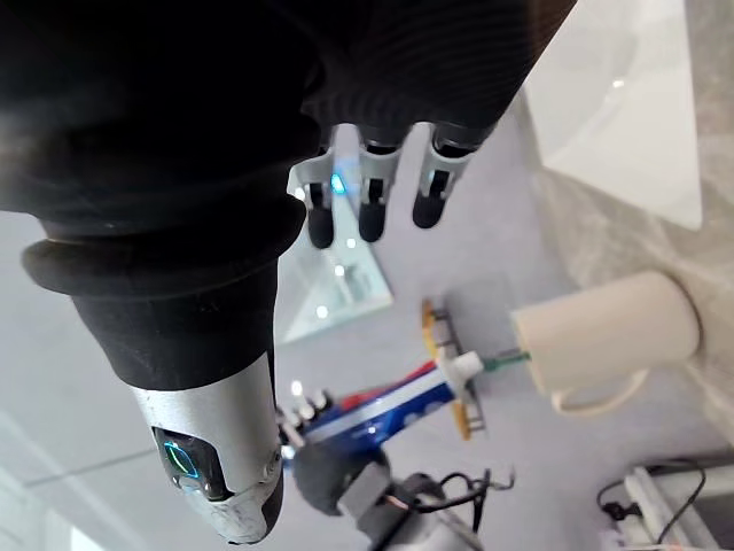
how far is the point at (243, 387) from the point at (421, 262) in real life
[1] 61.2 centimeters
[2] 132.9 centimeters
[1]
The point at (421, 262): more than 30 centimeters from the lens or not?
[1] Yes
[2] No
[1]
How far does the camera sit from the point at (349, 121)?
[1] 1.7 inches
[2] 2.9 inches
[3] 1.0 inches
[2]
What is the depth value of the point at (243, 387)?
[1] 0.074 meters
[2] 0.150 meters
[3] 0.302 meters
[1]
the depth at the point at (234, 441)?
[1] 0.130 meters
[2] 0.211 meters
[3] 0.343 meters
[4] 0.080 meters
[4]
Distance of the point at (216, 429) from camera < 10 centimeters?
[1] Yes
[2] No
[1]
